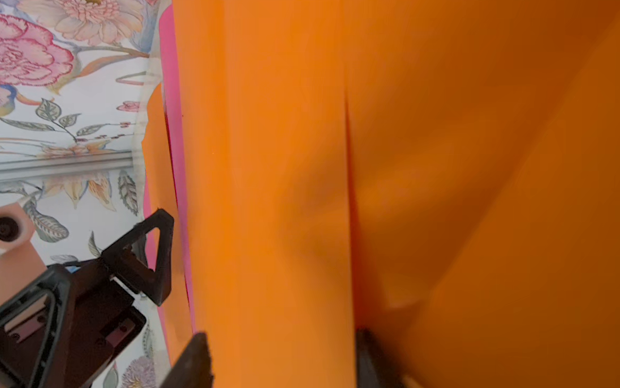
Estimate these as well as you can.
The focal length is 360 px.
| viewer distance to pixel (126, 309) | 11.3in |
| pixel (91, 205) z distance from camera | 30.2in |
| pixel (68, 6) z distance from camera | 12.1in |
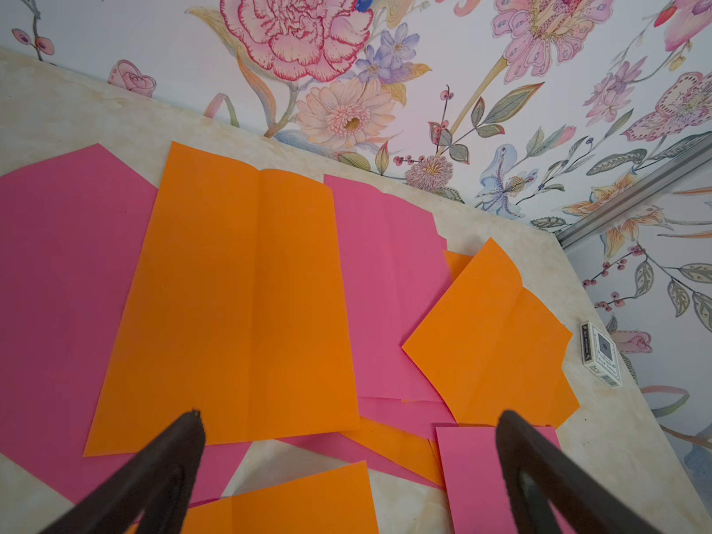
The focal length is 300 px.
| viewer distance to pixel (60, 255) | 9.6in |
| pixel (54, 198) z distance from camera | 10.3in |
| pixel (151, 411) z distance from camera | 8.8in |
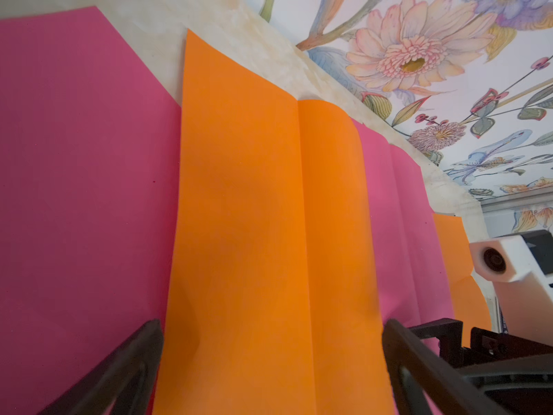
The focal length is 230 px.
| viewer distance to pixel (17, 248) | 3.2in |
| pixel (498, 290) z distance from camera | 7.9in |
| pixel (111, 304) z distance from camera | 3.8in |
